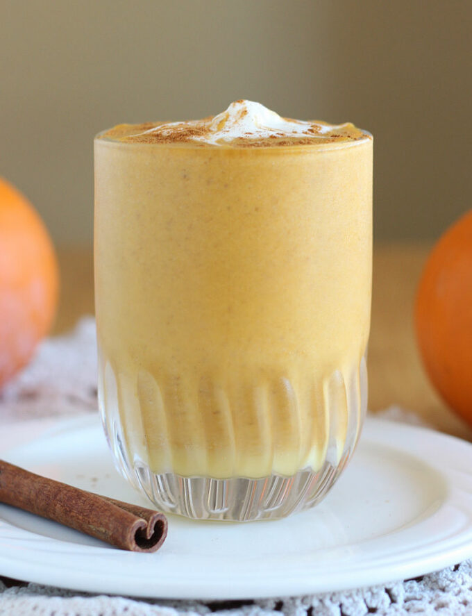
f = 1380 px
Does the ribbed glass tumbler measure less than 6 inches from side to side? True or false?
True
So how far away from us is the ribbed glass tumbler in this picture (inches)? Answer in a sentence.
The camera is separated from the ribbed glass tumbler by 13.3 inches.
